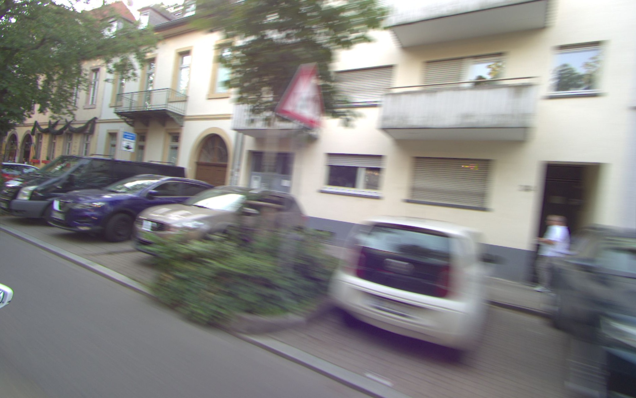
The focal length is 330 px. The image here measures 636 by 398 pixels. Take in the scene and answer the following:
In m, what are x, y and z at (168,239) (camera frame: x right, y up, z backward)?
(-2.27, -0.46, -4.91)

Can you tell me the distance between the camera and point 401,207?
31.9 feet

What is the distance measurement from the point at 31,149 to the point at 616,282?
3246 cm

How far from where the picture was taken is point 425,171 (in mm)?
9489

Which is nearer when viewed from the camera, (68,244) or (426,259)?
(426,259)

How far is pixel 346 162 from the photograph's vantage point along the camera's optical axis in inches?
426

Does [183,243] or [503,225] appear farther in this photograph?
[503,225]

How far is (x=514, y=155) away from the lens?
27.2 ft

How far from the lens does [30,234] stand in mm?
7604

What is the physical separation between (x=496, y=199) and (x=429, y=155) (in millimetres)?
2082

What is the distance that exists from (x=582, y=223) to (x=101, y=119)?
75.7 feet

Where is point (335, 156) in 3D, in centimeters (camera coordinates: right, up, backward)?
(52, 169, -1105)

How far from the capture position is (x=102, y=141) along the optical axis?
62.2 feet

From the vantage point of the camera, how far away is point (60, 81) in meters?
14.3

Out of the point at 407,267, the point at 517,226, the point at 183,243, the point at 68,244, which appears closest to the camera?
the point at 407,267

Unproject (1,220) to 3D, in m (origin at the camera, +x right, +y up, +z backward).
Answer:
(-8.79, -0.34, -9.03)

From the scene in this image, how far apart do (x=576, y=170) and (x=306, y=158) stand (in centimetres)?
844

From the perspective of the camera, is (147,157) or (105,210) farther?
(147,157)

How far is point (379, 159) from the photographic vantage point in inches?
402

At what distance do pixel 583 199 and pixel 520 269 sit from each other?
3.58m

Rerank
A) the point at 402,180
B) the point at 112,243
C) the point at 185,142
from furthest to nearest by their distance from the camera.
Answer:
the point at 185,142 > the point at 402,180 > the point at 112,243

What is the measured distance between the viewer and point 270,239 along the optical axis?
5304 mm

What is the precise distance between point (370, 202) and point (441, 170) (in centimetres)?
227
